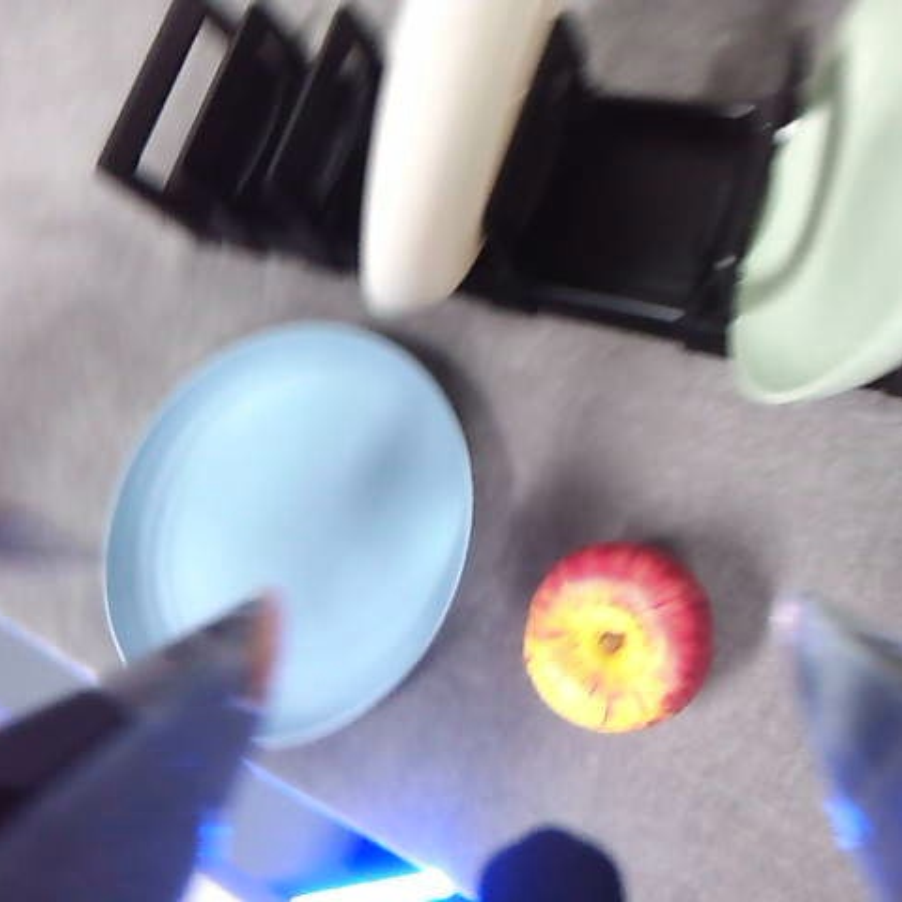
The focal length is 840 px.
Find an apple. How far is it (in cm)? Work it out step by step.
Pixel: (621, 637)
Edges: (618, 544), (618, 731)
Size in pixels = 731 - 544 = 187 px
Real size: about 6.6 cm
Distance from the camera = focal length * real size / size in pixels = 840 * 6.6 / 187 = 29.6 cm
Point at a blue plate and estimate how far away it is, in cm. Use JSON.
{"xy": [303, 470], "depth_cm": 42.7}
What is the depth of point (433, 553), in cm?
38.9
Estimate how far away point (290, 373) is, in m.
0.437
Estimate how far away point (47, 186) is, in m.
0.559
